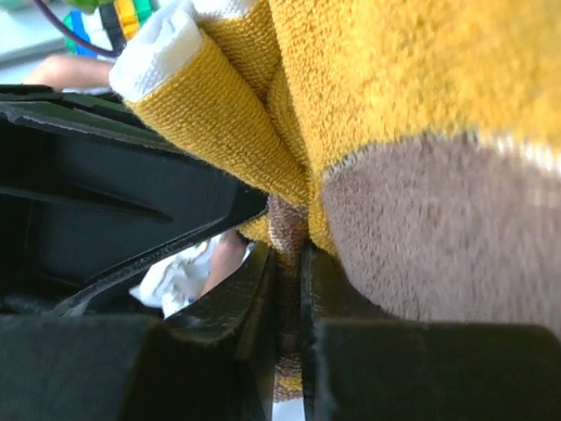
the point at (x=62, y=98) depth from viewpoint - 153 millimetres
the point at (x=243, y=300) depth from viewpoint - 89 millimetres
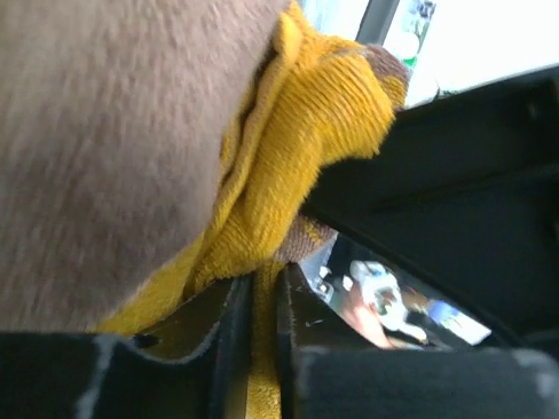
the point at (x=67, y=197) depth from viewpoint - 66 millimetres
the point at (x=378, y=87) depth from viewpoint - 108 millimetres
